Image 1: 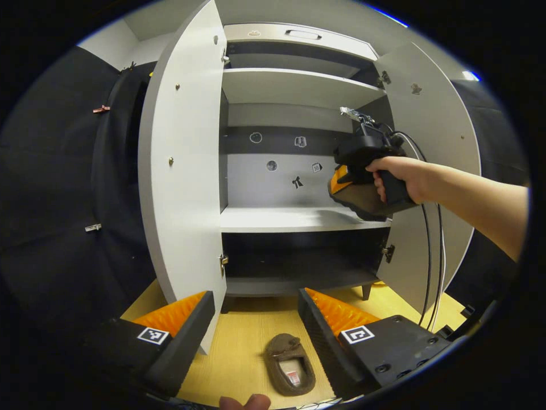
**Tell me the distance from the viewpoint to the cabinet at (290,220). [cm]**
45.6 centimeters

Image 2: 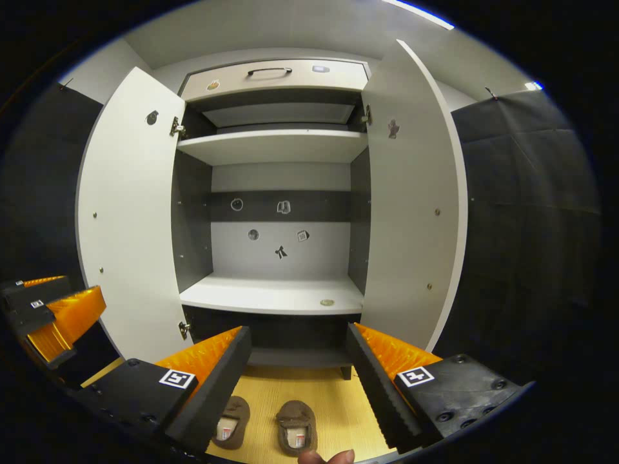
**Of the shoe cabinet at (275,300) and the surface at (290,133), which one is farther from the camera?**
the shoe cabinet at (275,300)

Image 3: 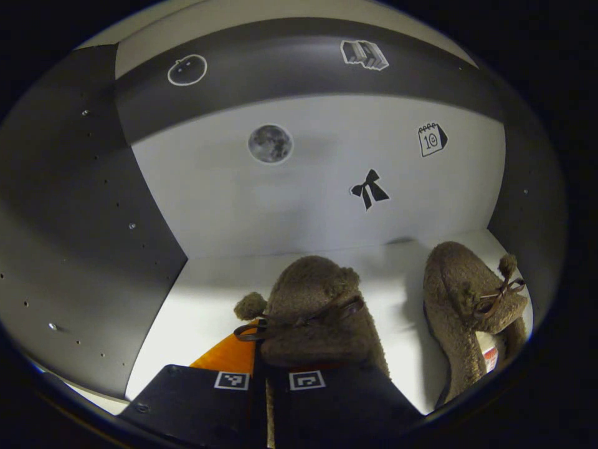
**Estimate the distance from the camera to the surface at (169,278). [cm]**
20.4 centimeters

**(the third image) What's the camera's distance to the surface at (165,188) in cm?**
17.3 centimeters

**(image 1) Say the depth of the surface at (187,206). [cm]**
20.2 centimeters

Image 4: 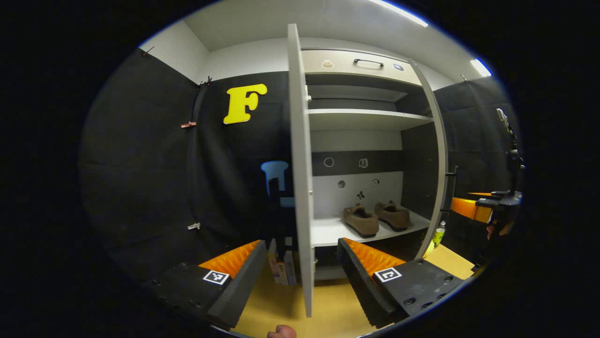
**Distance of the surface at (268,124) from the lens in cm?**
88.8 centimeters

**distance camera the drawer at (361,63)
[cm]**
38.5 centimeters

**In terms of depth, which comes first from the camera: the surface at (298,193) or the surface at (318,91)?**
the surface at (298,193)

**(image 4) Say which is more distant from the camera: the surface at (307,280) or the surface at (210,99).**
the surface at (210,99)

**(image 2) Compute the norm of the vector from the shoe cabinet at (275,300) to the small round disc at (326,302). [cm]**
13.1 centimeters

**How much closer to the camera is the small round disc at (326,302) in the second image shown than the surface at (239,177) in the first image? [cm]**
12.9 centimeters

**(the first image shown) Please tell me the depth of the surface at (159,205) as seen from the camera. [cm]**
13.5 centimeters

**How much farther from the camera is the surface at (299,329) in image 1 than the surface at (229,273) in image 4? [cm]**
31.3 centimeters

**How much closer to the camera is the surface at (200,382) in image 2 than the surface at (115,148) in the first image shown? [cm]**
55.8 centimeters

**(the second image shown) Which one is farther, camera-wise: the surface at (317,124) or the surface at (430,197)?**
the surface at (317,124)

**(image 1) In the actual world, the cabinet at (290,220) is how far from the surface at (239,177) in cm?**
27.6 centimeters

